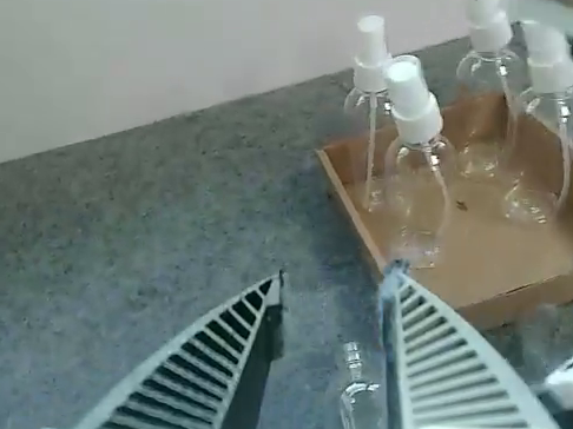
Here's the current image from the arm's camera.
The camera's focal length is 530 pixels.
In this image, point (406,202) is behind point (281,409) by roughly 74mm.
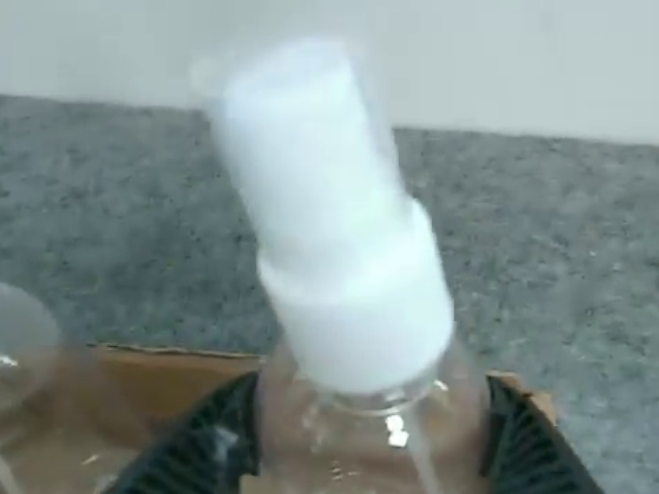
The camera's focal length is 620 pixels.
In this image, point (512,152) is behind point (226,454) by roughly 155mm.
